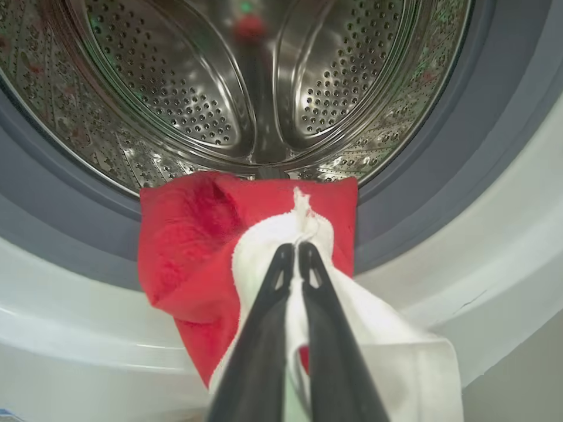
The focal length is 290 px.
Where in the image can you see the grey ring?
[419,193]

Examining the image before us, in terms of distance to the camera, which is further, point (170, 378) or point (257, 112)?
point (257, 112)

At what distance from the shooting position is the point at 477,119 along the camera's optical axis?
0.15 metres

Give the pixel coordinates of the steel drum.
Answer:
(185, 88)

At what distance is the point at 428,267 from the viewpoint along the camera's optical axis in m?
0.21

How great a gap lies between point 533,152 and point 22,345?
14.51 inches

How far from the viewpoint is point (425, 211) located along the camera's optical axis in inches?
6.80

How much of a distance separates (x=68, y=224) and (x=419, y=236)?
0.23m

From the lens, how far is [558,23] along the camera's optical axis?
0.350 feet

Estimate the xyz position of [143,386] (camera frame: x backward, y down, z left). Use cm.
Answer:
(-27.2, 16.7, 13.0)

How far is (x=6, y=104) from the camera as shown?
182mm

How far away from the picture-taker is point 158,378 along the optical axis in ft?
0.86

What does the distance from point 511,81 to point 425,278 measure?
148mm

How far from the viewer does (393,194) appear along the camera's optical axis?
0.20 metres

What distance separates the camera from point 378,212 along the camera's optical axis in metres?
0.20

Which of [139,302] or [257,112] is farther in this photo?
[257,112]

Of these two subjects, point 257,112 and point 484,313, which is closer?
point 484,313

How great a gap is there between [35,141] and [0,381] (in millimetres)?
233

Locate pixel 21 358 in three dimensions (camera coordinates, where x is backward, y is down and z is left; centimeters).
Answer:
(-22.7, 11.9, 20.9)
